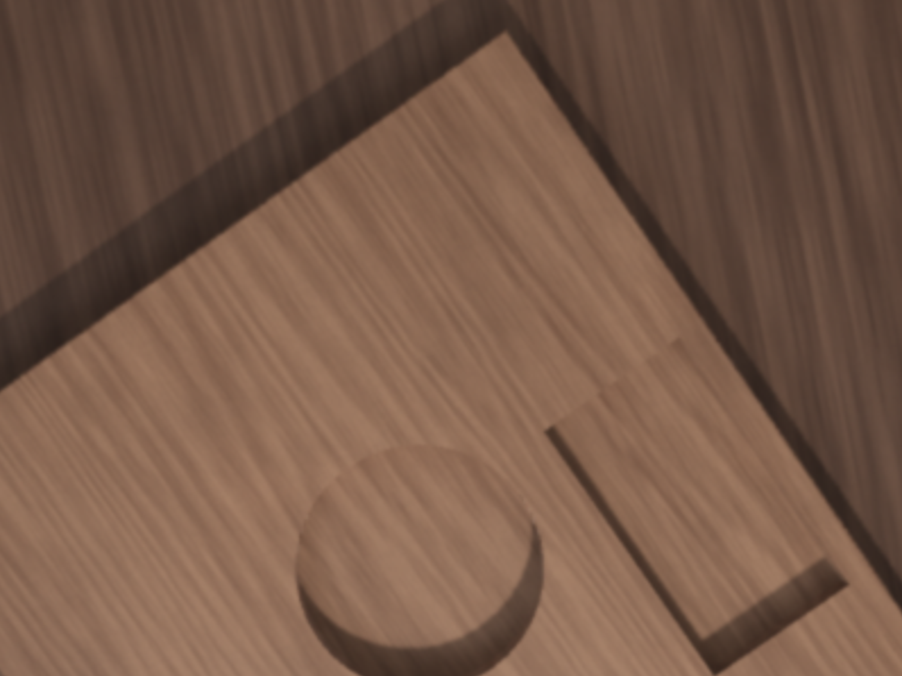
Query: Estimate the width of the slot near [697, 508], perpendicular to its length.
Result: Approximately 2.9cm.
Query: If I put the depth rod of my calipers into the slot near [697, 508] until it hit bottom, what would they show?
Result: Approximately 0.4cm.
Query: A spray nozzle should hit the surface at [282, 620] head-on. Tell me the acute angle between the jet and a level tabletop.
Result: Approximately 90°.
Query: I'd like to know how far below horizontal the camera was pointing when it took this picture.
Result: Approximately 87°.
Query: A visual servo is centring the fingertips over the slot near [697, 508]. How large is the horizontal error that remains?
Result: Approximately 5.8cm.
